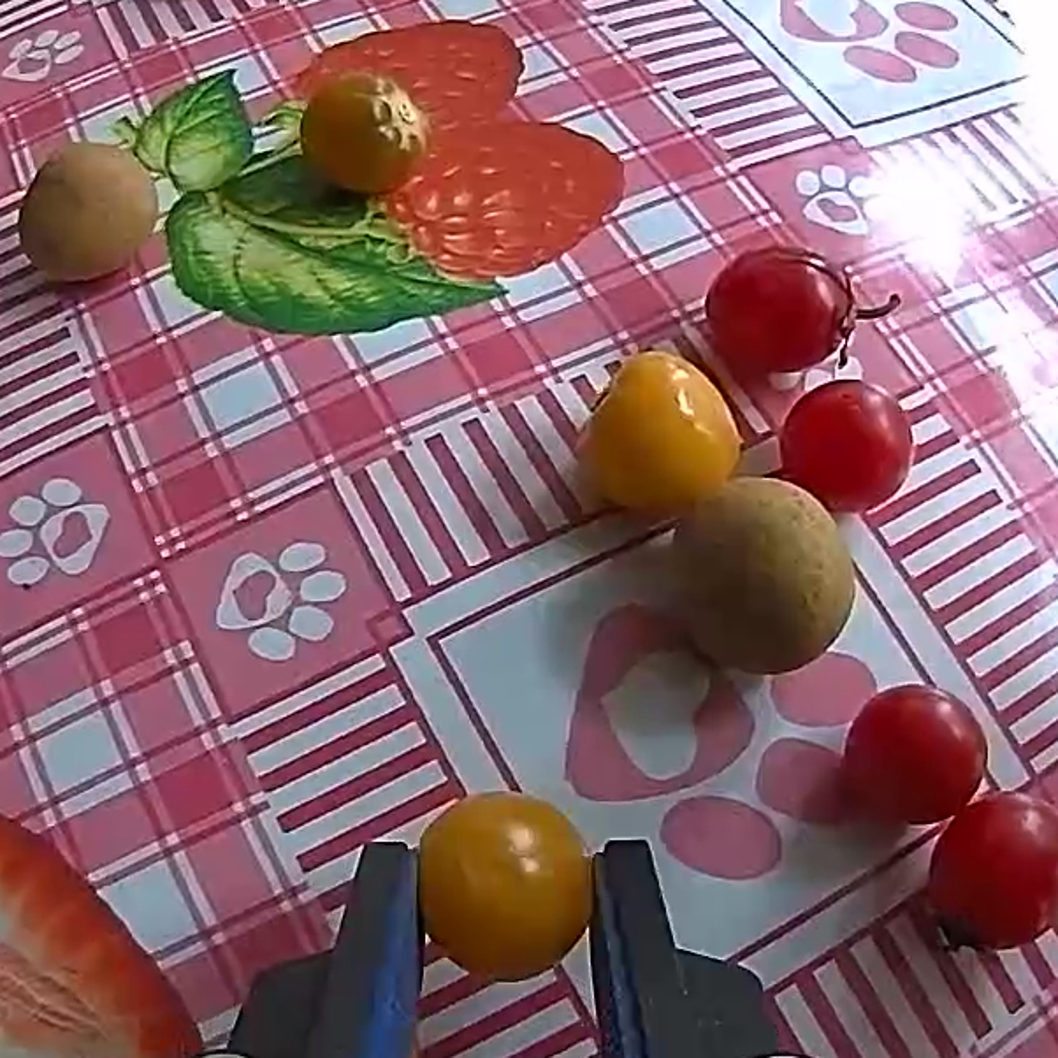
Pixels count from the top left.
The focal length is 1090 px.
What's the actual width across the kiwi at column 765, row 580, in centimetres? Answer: ~2.5 centimetres.
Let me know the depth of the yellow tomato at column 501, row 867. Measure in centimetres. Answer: ~11.4 centimetres.
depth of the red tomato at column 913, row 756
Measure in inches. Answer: ~5.5 inches.
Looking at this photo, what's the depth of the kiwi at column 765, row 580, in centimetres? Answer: ~13.9 centimetres.
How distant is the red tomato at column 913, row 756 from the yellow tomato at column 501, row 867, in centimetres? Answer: ~6.1 centimetres.
